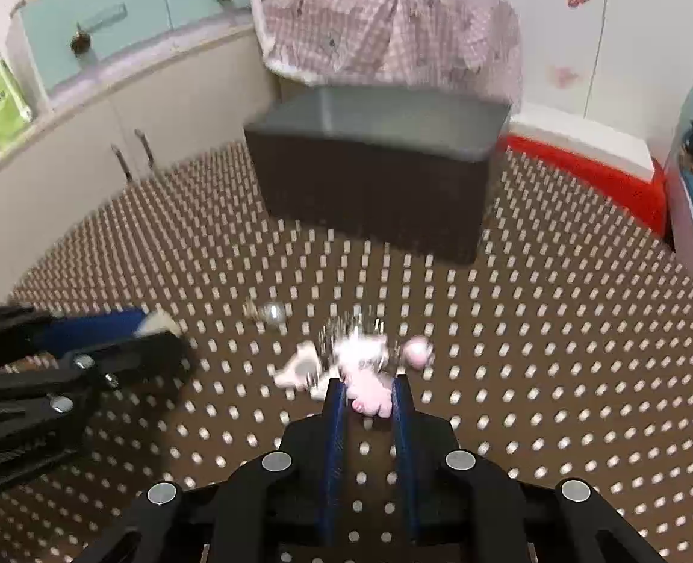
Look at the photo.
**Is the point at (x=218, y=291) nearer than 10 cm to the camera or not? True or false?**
false

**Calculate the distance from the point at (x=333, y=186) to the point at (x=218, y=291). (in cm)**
8.9 cm

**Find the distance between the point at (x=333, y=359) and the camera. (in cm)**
15.8 cm

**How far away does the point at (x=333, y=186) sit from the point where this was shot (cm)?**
20.6 cm

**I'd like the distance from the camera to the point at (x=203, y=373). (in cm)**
17.1 cm

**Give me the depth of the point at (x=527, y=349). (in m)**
0.161 m

